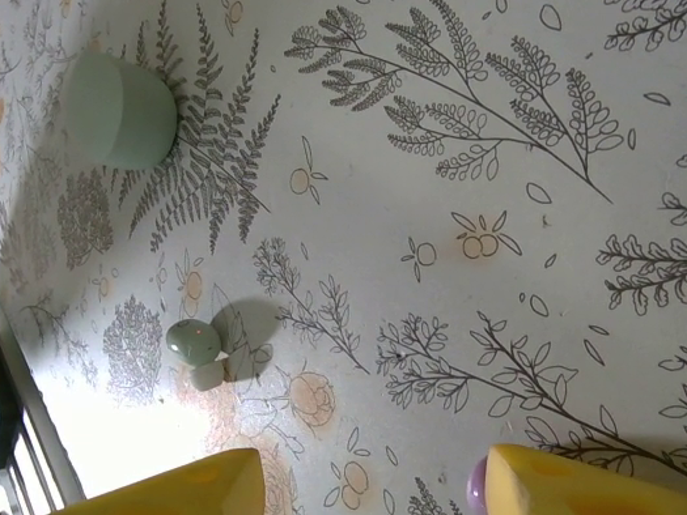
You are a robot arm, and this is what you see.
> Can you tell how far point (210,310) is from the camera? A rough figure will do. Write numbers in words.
seven inches
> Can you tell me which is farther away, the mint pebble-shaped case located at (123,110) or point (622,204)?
the mint pebble-shaped case located at (123,110)
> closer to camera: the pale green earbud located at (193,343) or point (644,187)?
point (644,187)
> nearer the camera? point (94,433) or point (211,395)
point (211,395)
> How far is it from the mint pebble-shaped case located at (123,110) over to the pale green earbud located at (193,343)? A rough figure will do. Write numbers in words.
three inches
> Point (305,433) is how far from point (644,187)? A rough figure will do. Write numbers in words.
four inches
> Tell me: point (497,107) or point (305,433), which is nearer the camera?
point (497,107)
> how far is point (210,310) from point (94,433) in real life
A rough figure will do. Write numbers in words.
five inches
